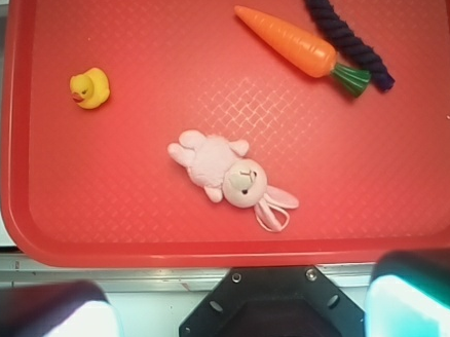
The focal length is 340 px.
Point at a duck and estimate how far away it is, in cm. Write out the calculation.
Location: (89, 86)
Edge pixels: (72, 97), (107, 82)
Size in pixels = √((107 - 72)² + (97 - 82)²) = 38 px
True size ≈ 3.0 cm
Depth = focal length × true size / size in pixels = 340 × 3.0 / 38 = 26.8 cm
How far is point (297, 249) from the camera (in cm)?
27.1
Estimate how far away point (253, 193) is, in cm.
25.5
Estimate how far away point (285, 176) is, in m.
0.284
